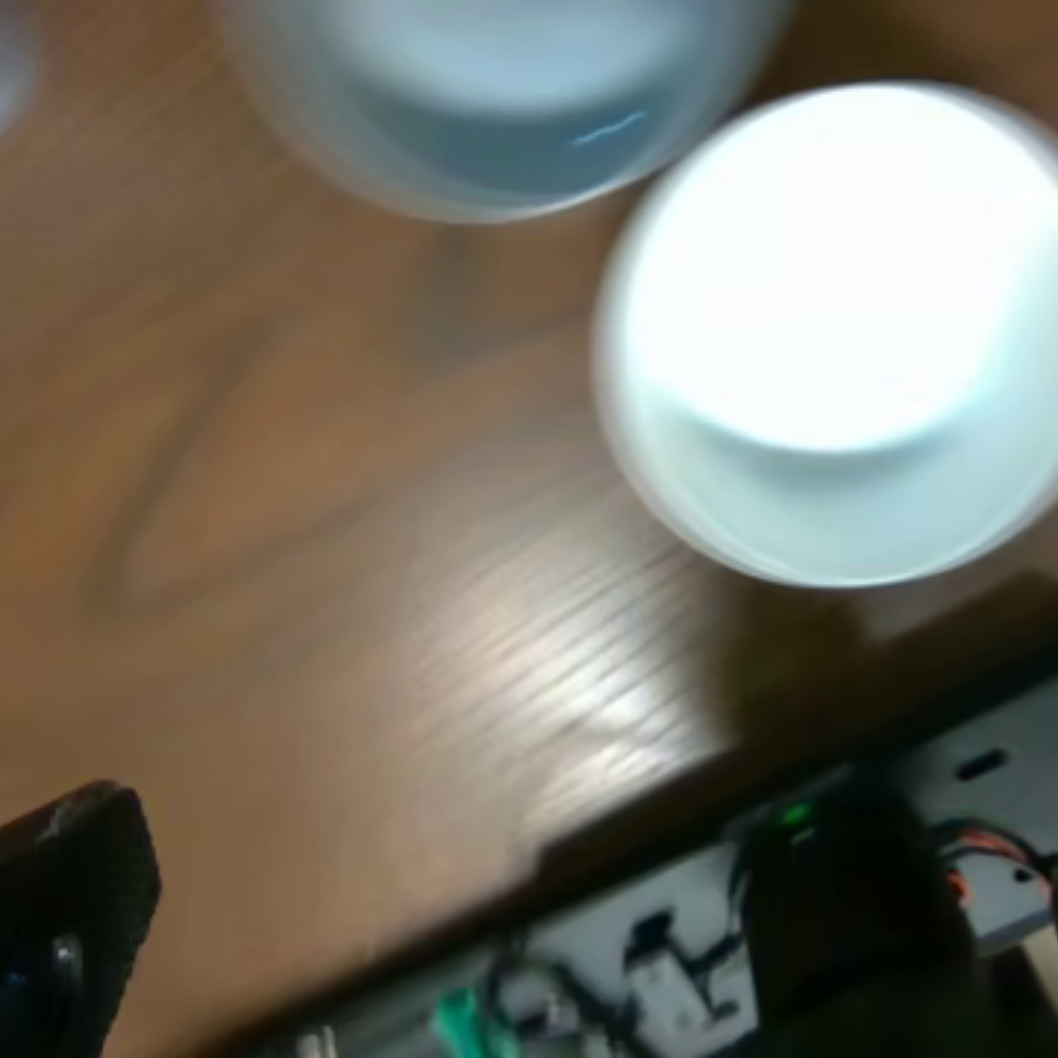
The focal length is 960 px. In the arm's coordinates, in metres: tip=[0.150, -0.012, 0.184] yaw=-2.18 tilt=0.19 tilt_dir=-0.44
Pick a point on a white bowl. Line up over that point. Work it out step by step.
White bowl: pixel (865, 324)
Where the gripper would land: (616, 483)
Gap right in the image ~ 0.070 m
Gap up in the image ~ 0.048 m
Image right, in the arm's axes = (cos(yaw), sin(yaw)) = (cos(-2.18), sin(-2.18)) = (-0.572, -0.820)
Image up, in the arm's axes = (-sin(yaw), cos(yaw)) = (0.820, -0.572)
Move = gap right * image right + gap up * image up = 0.070 * (-0.572, -0.820) + 0.048 * (0.820, -0.572) = (-0.001, -0.085) m
New position = tip + move = (0.150, -0.012) + (-0.001, -0.085) = (0.149, -0.097) m
Length of the move = sqrt((-0.001)**2 + (-0.085)**2) = 0.085 m
Lined up already (within 0.02 m)? 0.085 >= 0.02, so no
